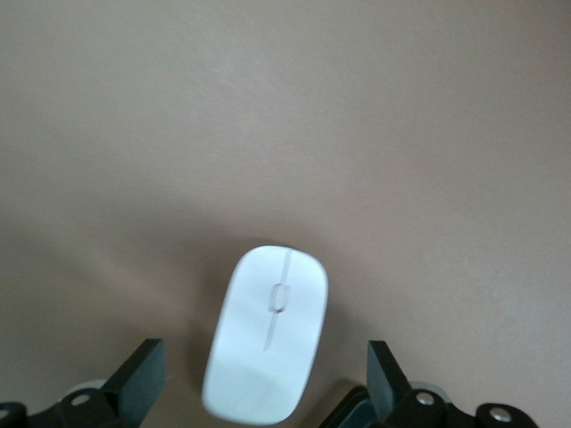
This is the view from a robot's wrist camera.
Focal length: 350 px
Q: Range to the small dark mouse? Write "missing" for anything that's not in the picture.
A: missing
